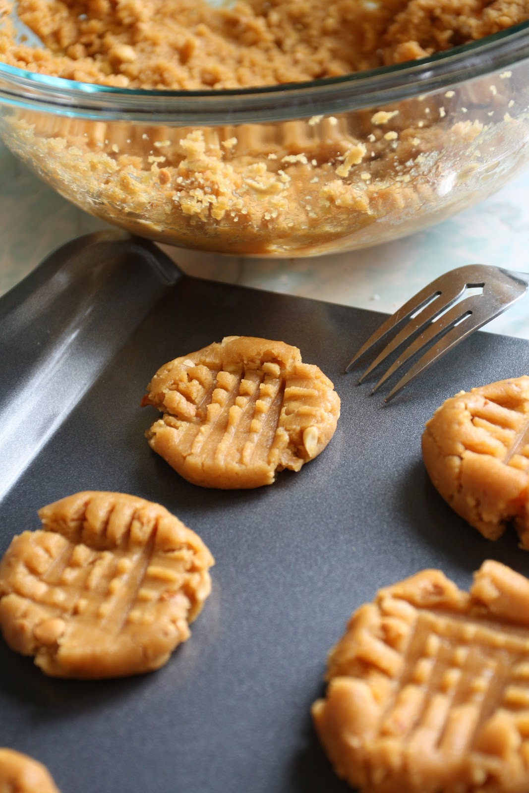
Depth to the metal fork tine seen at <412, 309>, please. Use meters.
Roughly 0.340 meters.
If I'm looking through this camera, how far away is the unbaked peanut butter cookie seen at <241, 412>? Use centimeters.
The depth is 32.2 centimeters.
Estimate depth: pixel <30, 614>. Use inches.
Around 11.2 inches.
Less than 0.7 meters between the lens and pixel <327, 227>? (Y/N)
Y
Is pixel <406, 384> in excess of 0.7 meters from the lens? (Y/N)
N
